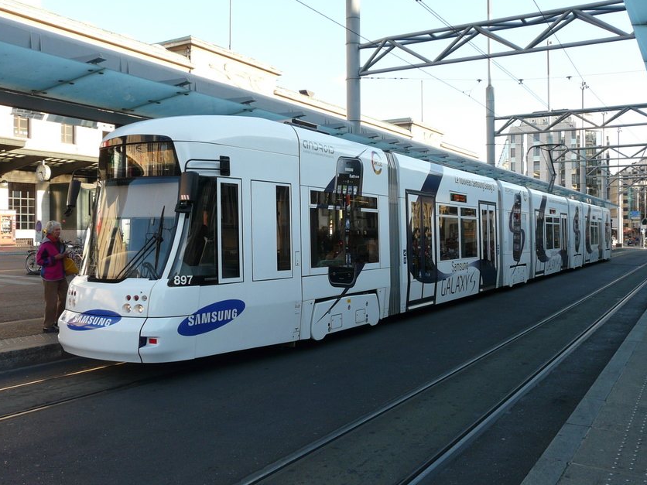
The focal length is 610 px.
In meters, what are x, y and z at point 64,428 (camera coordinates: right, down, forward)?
(-2.15, 1.55, 5.14)

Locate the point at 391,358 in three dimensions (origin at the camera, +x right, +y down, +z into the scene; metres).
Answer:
(0.89, 1.51, 7.98)

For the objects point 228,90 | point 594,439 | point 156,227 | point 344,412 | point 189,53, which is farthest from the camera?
point 189,53

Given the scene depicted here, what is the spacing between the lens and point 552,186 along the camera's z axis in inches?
1014

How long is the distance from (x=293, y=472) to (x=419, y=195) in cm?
791

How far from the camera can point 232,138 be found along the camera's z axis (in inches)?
287

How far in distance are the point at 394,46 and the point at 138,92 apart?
6.62m

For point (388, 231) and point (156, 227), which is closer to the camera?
point (156, 227)

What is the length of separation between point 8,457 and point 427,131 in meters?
56.3

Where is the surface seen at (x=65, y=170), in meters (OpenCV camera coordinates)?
(-14.89, -4.16, 35.41)

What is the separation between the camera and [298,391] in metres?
6.34

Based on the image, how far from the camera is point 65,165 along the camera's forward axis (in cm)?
3518

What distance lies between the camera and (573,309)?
12911 millimetres

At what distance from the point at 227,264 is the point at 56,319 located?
335cm

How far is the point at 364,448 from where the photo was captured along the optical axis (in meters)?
4.76

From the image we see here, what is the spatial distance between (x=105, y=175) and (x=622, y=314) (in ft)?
33.3

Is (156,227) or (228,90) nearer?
(156,227)

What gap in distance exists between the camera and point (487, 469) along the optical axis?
4.35 m

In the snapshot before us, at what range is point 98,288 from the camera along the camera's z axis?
6822 mm

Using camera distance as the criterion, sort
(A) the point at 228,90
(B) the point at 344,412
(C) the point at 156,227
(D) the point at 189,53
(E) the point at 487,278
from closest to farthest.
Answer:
(B) the point at 344,412 → (C) the point at 156,227 → (A) the point at 228,90 → (E) the point at 487,278 → (D) the point at 189,53

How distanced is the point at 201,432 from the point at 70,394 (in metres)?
1.91

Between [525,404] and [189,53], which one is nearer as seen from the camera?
[525,404]

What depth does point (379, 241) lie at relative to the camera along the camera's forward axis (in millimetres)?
9978
